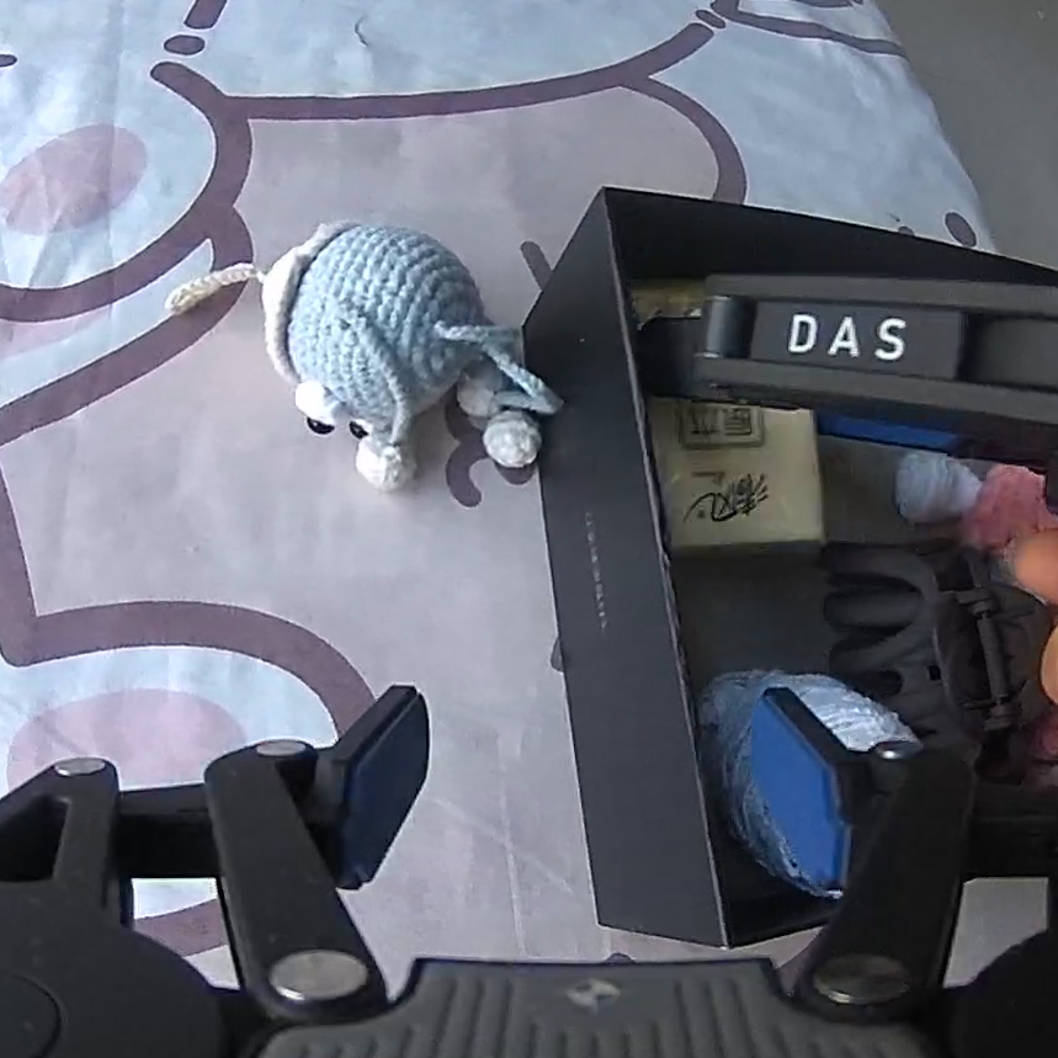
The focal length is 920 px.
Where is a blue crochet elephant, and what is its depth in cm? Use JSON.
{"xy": [395, 347], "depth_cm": 20.7}
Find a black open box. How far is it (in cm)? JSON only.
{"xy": [612, 581], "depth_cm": 20.5}
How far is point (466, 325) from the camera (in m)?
0.211
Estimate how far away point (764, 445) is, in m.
0.252
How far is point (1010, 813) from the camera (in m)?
0.088
